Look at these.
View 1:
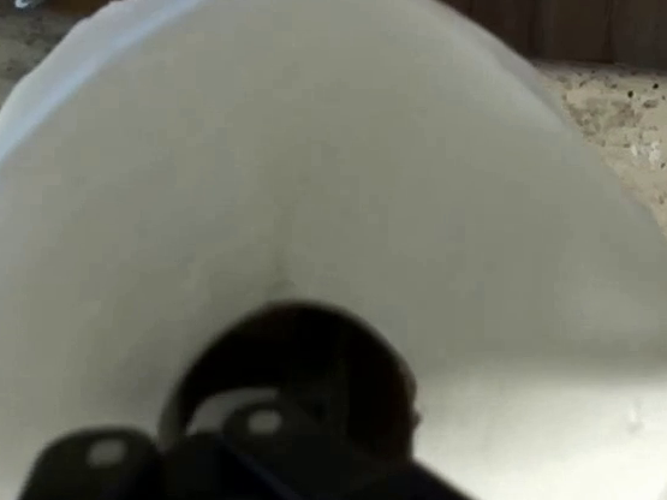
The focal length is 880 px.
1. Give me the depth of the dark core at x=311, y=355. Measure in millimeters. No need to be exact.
Roughly 136 millimetres from the viewpoint.
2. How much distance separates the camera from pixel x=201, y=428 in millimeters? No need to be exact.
Pixel x=201, y=428 sits about 125 millimetres away.
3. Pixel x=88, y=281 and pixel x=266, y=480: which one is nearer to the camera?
Looks like pixel x=266, y=480.
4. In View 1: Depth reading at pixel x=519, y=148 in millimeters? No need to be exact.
About 130 millimetres.
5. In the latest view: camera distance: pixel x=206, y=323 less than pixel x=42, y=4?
yes
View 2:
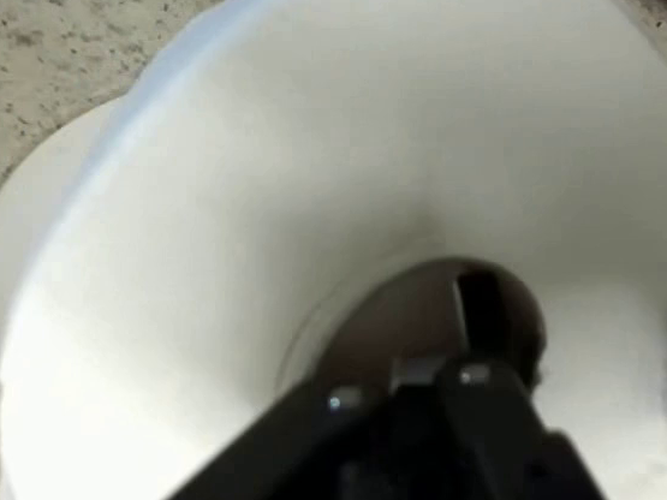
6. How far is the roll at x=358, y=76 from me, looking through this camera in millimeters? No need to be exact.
It's 123 millimetres away.
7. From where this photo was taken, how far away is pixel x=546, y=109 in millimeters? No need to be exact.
129 millimetres.
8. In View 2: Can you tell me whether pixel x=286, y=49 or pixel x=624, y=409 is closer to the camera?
Pixel x=286, y=49, I think.
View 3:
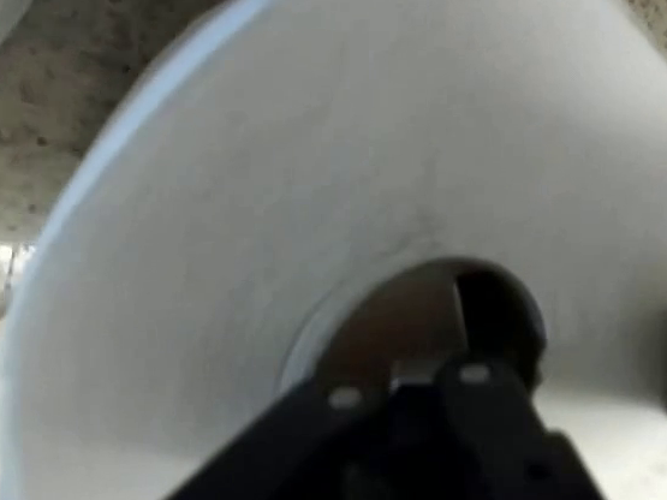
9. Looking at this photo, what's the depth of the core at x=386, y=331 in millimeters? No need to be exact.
I'd estimate 137 millimetres.
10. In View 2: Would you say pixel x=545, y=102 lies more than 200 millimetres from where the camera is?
no
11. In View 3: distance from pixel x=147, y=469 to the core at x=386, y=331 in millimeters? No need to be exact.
Around 41 millimetres, point to point.
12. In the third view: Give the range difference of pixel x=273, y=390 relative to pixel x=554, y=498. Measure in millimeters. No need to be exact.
43 millimetres.
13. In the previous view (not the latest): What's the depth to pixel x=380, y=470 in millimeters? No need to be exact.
118 millimetres or so.
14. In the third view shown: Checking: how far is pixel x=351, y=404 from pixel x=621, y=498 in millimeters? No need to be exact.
roughly 63 millimetres
